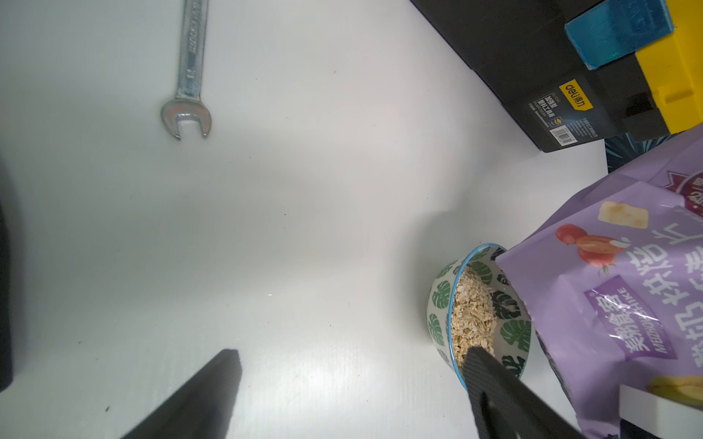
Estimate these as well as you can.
1. From the camera, which is not to the right of the other, the steel wrench seen at x=184, y=107 or the lilac pouch seen at x=604, y=275?
The steel wrench
2. Which side of the lilac pouch seen at x=604, y=275, left or right in the camera view, faces away from the steel wrench seen at x=184, y=107?
Right
